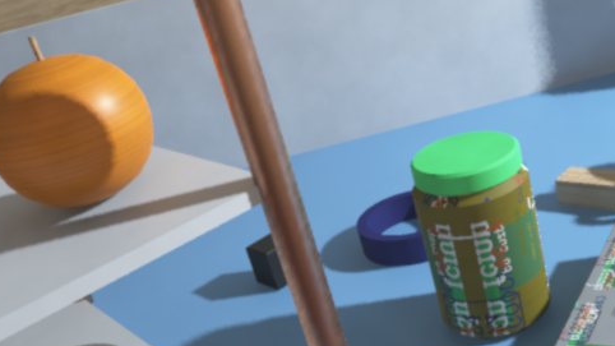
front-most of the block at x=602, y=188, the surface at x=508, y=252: the surface at x=508, y=252
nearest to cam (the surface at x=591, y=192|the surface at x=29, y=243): the surface at x=29, y=243
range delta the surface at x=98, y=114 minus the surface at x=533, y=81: -59.4 cm
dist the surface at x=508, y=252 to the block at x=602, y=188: 18.2 cm
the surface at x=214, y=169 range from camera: 35.7 cm
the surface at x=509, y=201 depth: 46.5 cm
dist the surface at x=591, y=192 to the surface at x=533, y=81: 32.8 cm
